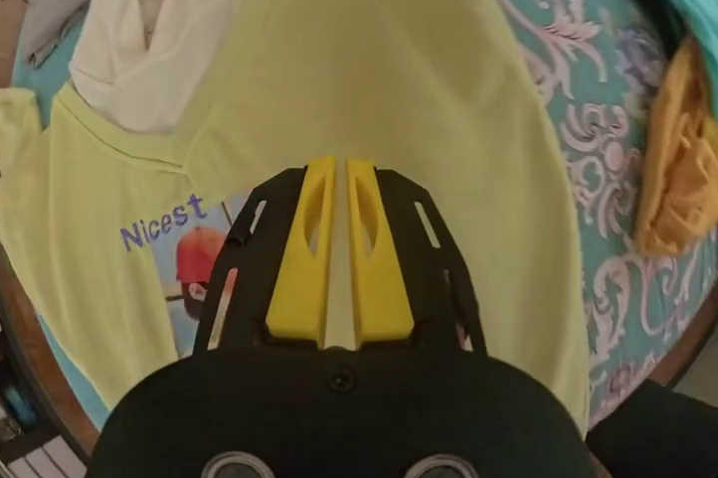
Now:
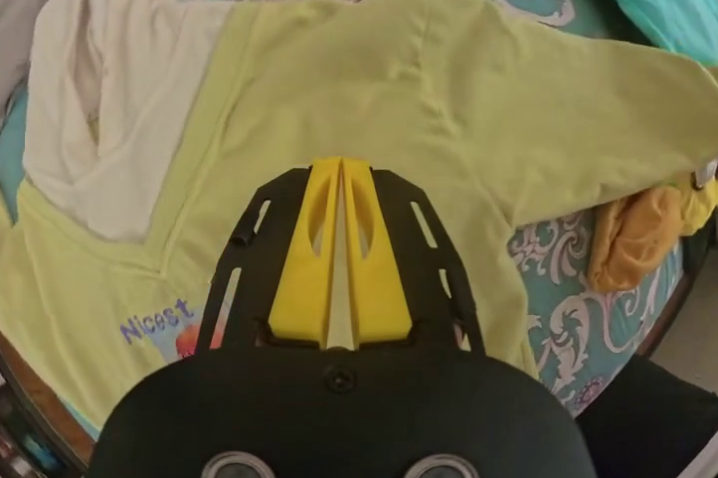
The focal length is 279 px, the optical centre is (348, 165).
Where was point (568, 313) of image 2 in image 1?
[611, 276]
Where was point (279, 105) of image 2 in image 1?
[328, 15]
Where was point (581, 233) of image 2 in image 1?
[625, 187]
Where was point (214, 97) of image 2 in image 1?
[267, 8]
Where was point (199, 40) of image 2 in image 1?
out of view
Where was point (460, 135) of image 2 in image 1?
[499, 53]
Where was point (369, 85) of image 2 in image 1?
[412, 3]
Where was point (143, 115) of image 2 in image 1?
[198, 22]
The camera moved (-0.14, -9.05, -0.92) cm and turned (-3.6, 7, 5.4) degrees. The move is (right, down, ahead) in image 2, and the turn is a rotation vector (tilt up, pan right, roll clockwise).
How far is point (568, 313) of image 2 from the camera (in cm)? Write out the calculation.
In image 1: (611, 276)
Lens distortion: too large to triangulate
Estimated depth ≈ 23.0 cm
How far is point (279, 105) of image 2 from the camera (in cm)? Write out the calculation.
In image 1: (328, 15)
Lens distortion: too large to triangulate
Estimated depth ≈ 21.5 cm
